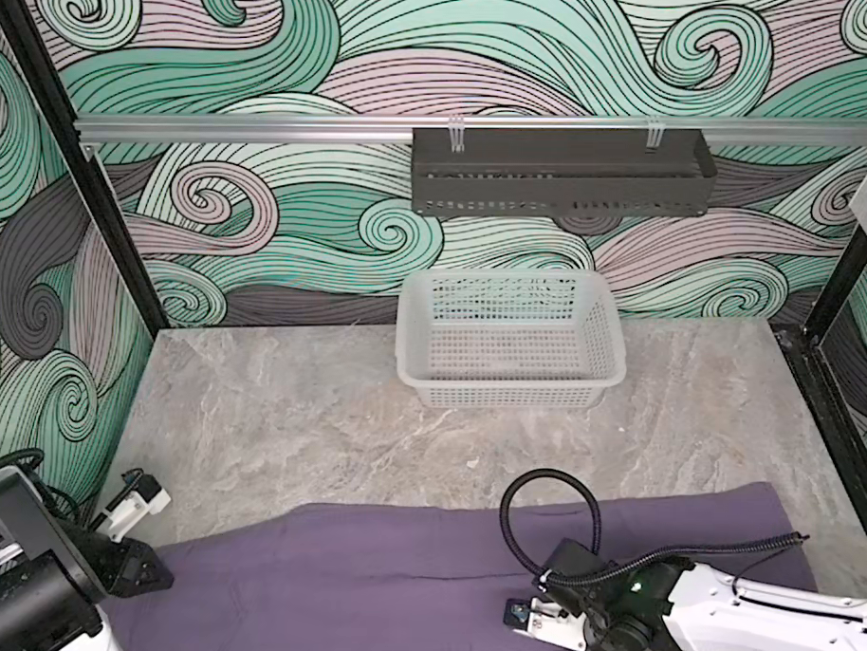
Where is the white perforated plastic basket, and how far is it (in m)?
(463, 338), 1.219 m
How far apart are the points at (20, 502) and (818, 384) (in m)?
1.184
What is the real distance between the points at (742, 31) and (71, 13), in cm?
85.2
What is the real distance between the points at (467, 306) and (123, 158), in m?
0.582
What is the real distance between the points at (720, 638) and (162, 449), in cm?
85.8
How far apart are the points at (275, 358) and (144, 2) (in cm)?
55.3
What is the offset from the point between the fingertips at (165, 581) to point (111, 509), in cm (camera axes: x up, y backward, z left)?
10.9, 7.3, 3.5
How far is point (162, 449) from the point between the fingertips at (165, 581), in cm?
23.8
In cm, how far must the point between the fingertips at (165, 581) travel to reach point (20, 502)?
40.9
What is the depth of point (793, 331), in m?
1.270
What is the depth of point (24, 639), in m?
0.522
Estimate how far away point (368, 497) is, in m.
1.016
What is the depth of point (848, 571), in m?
0.943
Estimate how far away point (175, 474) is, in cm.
104.2
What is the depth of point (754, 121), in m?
0.976
